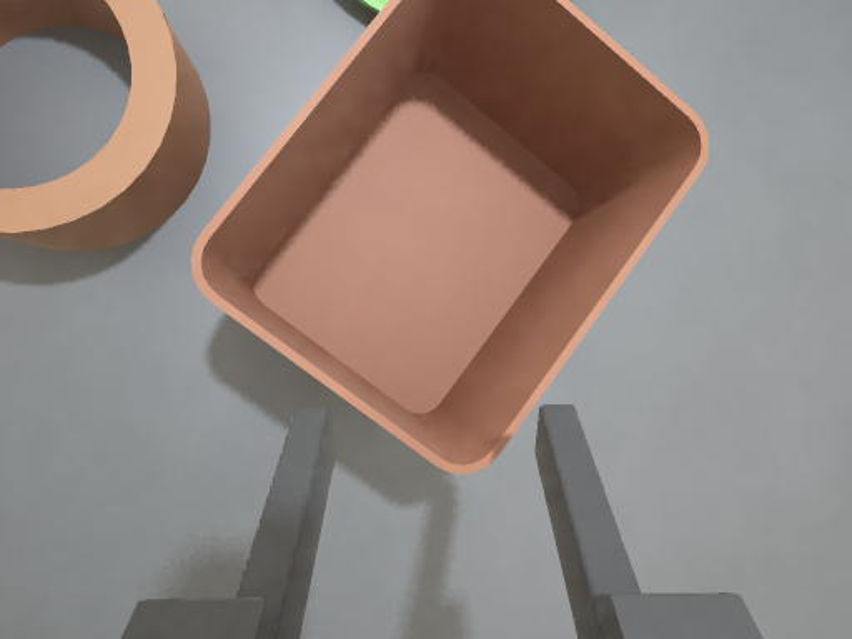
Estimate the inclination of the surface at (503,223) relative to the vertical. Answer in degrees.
90°

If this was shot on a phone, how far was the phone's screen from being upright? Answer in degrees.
81°

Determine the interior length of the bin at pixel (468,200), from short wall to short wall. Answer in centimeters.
12 cm

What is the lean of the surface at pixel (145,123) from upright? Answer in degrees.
90°

